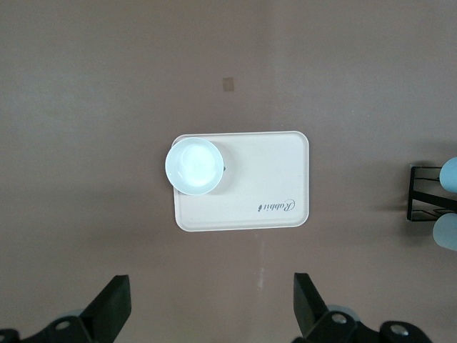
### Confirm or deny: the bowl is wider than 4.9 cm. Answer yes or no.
Yes.

